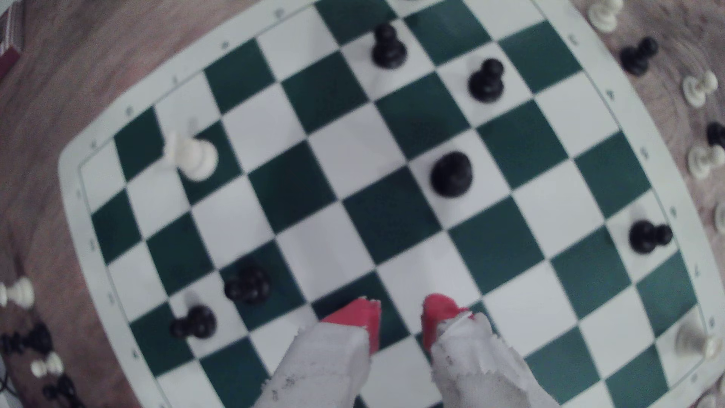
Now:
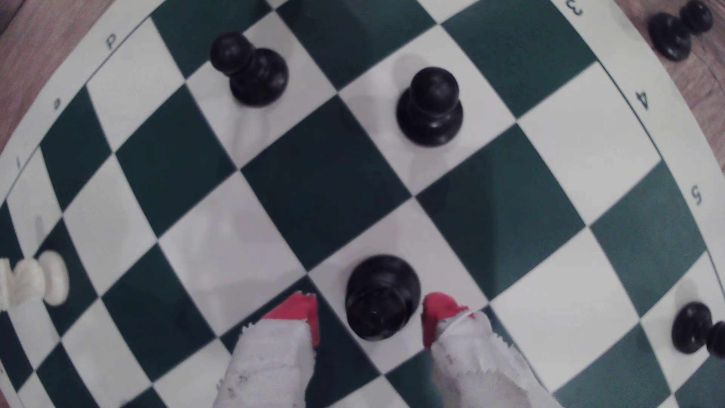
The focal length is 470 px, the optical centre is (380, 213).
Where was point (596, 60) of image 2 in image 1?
[581, 70]
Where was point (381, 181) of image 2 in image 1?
[456, 120]
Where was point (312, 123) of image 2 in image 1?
[419, 85]
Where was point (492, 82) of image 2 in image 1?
[522, 76]
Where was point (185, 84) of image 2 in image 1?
[338, 51]
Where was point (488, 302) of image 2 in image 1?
[512, 195]
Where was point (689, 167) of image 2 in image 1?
[640, 138]
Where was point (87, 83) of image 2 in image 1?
[254, 37]
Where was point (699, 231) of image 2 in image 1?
[647, 177]
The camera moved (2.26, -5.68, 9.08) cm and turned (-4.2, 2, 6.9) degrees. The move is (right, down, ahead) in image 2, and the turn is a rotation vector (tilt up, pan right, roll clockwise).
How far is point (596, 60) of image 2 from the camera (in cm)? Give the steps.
Same point in image 1: (581, 70)
Lens distortion: too large to triangulate
Estimated depth ≈ 12.5 cm
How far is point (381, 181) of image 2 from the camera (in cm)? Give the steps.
Same point in image 1: (456, 120)
Lens distortion: small
With the camera's turn undone = (456, 120) rotated by (4.2, -2, -6.9) degrees = (427, 77)
Parallax in y = 77 - 181 = -104 px
Pixels from centre = 77 - 213 = -136 px
Depth = (focal length × move down - pixels from centre × move ahead) / parallax = (470 × (-5.68) - (-136) × 9.08) / (-104) = (-2669.6 - (-1234.88)) / (-104) = -1434.72 / (-104) = 13.8 cm
